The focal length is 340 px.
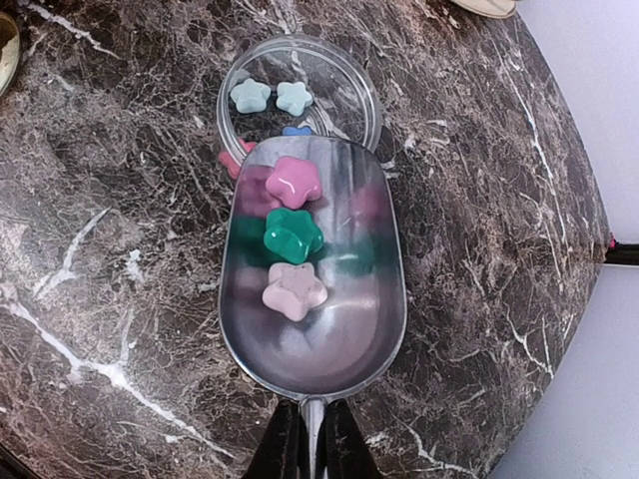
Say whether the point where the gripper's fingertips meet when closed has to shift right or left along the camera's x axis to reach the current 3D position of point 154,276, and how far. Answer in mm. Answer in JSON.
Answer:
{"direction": "left", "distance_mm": 92}

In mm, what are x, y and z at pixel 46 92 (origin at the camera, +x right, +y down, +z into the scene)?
(-163, -91, 154)

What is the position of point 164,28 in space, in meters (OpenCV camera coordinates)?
(-0.096, -0.140, 0.182)

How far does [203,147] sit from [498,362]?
1.123 ft

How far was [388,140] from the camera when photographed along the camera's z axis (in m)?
0.248

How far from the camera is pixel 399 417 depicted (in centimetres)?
25.8

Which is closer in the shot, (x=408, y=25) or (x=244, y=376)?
(x=244, y=376)

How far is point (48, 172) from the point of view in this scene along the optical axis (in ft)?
0.520

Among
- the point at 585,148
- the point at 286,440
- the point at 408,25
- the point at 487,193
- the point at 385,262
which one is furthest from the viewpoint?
the point at 585,148

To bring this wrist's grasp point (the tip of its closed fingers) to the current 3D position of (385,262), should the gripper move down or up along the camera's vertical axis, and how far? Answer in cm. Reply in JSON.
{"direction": "up", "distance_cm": 4.4}

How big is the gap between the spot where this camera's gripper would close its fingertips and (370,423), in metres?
0.187

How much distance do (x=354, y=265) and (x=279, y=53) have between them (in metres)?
0.174

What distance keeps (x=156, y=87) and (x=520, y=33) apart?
17.41 inches

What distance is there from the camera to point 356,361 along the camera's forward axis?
0.098 metres

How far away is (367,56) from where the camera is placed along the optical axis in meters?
0.241

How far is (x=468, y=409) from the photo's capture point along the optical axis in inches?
11.56

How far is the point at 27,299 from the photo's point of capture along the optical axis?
15.3 centimetres

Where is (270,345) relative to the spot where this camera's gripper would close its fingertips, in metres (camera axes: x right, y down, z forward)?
(-0.012, -0.021, 0.004)

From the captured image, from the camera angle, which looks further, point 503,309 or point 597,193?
point 597,193

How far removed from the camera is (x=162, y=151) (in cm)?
18.6

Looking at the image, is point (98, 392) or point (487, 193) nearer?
point (98, 392)

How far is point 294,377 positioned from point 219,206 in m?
0.134

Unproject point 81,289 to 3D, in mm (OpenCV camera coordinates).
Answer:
(-134, 29, 168)

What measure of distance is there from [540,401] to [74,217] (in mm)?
548

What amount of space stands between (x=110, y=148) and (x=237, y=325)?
0.148 m

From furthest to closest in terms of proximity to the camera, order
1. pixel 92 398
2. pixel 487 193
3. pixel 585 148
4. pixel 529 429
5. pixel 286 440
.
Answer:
1. pixel 585 148
2. pixel 529 429
3. pixel 487 193
4. pixel 92 398
5. pixel 286 440

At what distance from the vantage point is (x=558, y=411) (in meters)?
0.352
